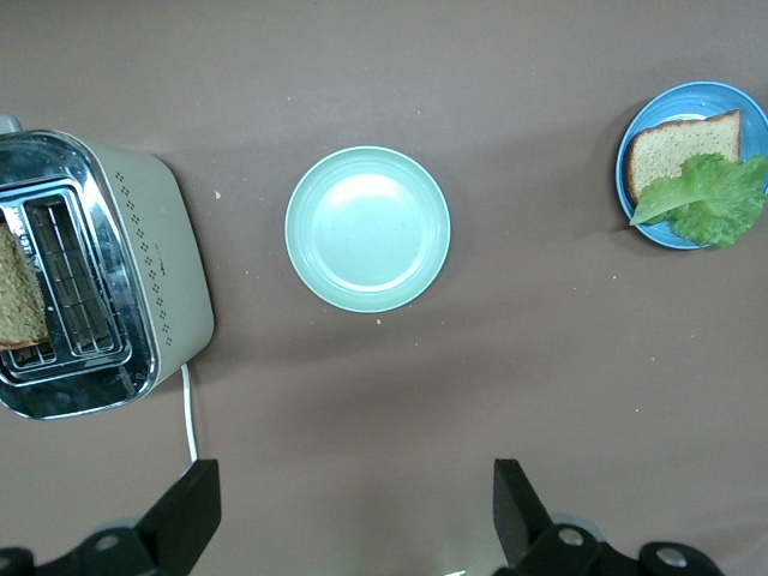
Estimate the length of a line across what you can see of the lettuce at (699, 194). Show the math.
True size ≈ 10.6 cm
Edges: (697, 243), (701, 155)
Apparent size = √((701 − 697)² + (243 − 155)²) = 88 px
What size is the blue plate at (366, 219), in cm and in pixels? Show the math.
True size ≈ 19.9 cm
Edges: (367, 147), (367, 312)
Apparent size = 312 − 147 = 165 px
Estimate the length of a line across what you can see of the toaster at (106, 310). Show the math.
True size ≈ 24.1 cm
Edges: (106, 145), (106, 408)
Apparent size = 408 − 145 = 263 px
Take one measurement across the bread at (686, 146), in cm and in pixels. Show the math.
True size ≈ 14.6 cm
Edges: (626, 172), (740, 124)
Apparent size = √((740 − 626)² + (172 − 124)²) = 124 px
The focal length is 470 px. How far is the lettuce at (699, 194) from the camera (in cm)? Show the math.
Distance = focal length × true size / apparent size = 470 × 10.6 / 88 = 56.6 cm
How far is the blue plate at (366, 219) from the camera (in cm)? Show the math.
Distance = focal length × true size / apparent size = 470 × 19.9 / 165 = 56.7 cm
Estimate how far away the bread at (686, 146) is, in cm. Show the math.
Distance = focal length × true size / apparent size = 470 × 14.6 / 124 = 55.3 cm
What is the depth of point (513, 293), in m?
0.605
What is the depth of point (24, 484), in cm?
62.1
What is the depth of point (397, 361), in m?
0.614
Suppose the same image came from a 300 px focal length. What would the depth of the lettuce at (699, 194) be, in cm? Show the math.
Distance = focal length × true size / apparent size = 300 × 10.6 / 88 = 36.1 cm
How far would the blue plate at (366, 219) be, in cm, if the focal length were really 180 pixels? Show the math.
Distance = focal length × true size / apparent size = 180 × 19.9 / 165 = 21.7 cm
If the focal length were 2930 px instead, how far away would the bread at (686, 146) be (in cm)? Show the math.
Distance = focal length × true size / apparent size = 2930 × 14.6 / 124 = 345.0 cm
